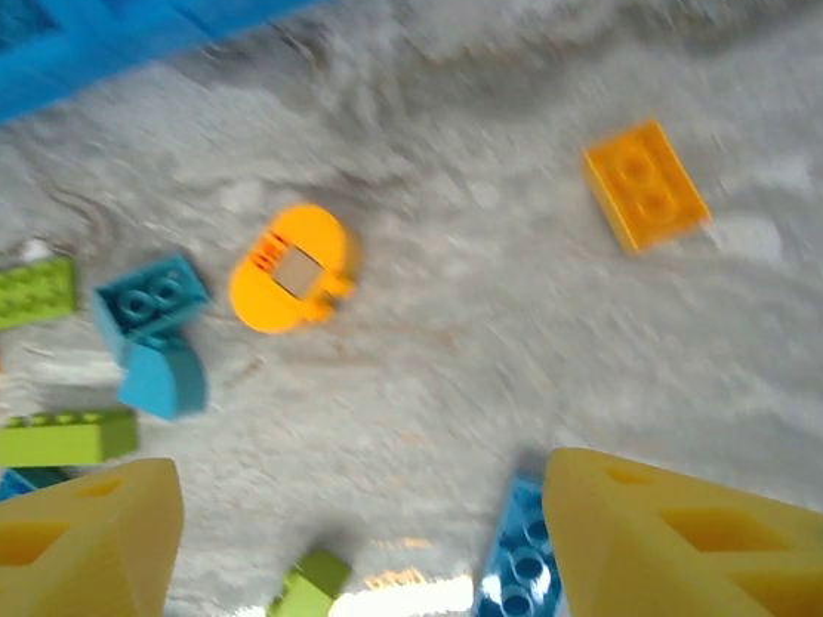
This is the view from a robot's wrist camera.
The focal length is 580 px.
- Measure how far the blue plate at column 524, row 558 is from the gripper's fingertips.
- 0.185 m
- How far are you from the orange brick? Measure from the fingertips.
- 0.197 m
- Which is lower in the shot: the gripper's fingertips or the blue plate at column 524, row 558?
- the blue plate at column 524, row 558
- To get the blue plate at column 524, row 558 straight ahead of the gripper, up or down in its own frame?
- down
